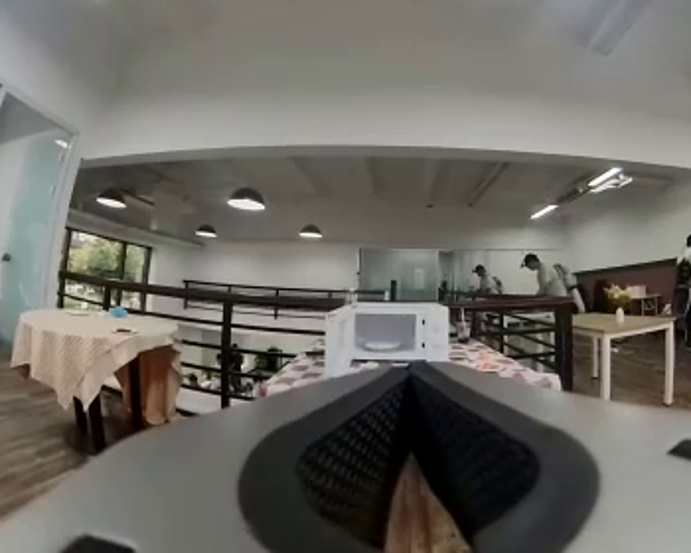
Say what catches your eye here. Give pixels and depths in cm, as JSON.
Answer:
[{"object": "microwave", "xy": [385, 334], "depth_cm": 140.5}]

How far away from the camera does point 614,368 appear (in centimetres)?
274.5

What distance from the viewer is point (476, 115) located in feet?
6.418

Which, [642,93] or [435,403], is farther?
[642,93]

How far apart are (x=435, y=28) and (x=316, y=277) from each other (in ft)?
14.610

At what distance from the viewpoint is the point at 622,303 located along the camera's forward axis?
5.909ft

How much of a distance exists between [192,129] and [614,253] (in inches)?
264.46

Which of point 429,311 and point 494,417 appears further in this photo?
point 429,311

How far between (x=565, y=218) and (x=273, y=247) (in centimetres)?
596.4

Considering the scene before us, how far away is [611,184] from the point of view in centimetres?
349.6

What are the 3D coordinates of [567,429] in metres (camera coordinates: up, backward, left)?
(-0.039, -0.058, -0.051)

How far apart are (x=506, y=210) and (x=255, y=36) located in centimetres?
515.9

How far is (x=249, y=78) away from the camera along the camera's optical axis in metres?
2.297

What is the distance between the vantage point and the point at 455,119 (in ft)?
6.518

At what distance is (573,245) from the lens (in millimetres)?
4967

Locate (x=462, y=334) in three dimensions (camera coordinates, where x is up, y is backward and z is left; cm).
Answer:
(-35.8, -167.3, -67.8)

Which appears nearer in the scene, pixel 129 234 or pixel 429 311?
pixel 429 311

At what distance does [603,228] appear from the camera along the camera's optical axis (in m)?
4.430
